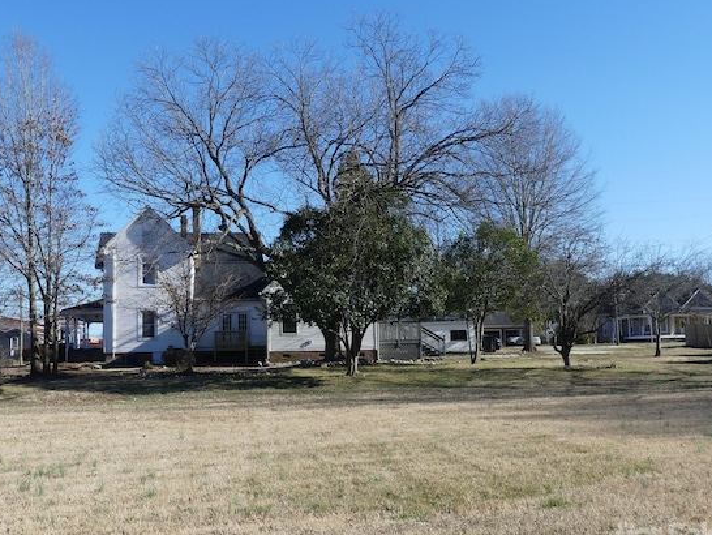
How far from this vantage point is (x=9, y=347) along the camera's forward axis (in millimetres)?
50225

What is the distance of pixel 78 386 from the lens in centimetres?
2398

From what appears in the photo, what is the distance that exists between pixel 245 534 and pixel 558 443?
565cm

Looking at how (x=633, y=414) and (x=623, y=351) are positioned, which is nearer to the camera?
(x=633, y=414)

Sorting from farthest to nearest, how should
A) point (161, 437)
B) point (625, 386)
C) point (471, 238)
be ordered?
1. point (471, 238)
2. point (625, 386)
3. point (161, 437)

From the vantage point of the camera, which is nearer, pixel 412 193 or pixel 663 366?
pixel 412 193

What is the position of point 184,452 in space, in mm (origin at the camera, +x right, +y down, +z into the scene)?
(-2422, 2607, 9758)

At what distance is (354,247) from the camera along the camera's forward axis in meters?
22.0

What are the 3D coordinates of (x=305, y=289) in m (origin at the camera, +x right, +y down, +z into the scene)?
(-1.60, 0.69, 22.28)

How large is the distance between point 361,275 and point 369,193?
9.38ft

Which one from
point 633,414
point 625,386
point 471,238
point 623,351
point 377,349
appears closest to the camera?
point 633,414

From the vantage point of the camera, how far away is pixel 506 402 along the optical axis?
672 inches

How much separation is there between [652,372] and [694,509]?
2296 cm

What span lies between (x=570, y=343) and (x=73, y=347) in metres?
26.9

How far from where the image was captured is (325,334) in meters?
28.6

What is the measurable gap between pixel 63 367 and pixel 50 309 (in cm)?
767

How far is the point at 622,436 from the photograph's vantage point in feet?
34.8

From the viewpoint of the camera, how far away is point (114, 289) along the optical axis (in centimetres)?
3532

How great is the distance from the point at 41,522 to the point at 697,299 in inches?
2946

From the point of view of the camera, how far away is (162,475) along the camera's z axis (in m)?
8.12

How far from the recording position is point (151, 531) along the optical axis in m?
5.82

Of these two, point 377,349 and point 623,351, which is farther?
point 623,351

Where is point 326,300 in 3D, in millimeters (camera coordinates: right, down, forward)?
(-930, 1054, 22118)
